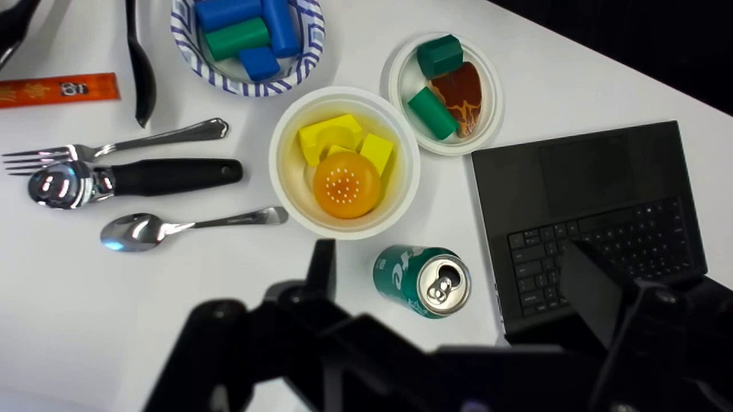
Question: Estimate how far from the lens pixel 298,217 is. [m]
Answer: 0.404

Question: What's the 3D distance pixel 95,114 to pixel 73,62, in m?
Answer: 0.054

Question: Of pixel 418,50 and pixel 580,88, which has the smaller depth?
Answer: pixel 418,50

